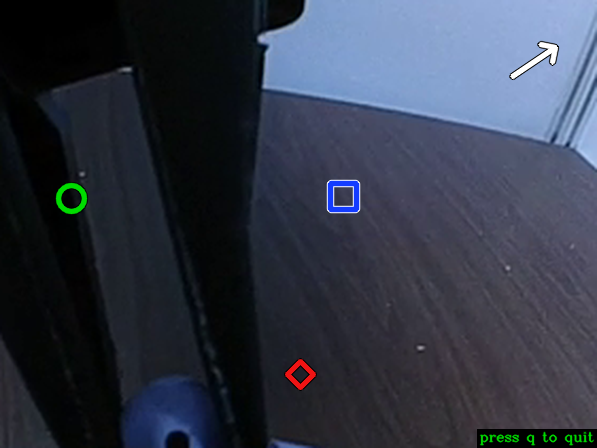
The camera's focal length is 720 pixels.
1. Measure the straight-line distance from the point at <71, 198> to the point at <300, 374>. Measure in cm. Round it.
27
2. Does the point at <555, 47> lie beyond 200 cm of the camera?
No.
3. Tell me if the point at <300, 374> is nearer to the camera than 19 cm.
No.
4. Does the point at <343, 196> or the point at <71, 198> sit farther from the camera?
point at <343, 196>
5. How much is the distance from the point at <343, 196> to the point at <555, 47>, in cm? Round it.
45
